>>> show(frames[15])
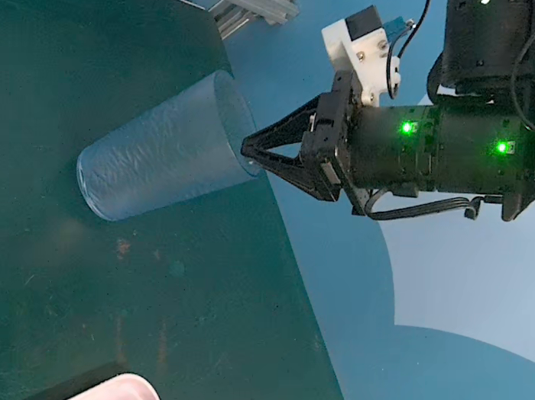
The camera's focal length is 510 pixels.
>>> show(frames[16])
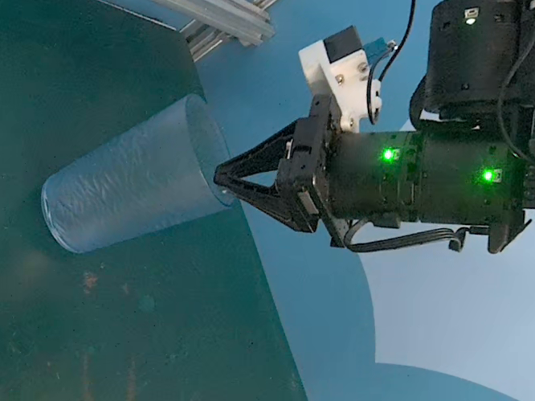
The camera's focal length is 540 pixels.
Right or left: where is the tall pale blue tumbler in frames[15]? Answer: left
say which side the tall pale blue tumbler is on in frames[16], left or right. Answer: left
